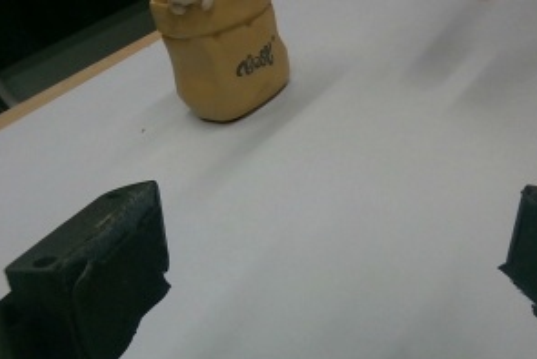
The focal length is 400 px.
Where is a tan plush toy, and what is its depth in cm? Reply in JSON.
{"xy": [224, 46], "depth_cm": 24.3}
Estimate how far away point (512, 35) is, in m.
0.289
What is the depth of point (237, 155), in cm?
24.8
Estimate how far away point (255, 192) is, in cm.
22.0
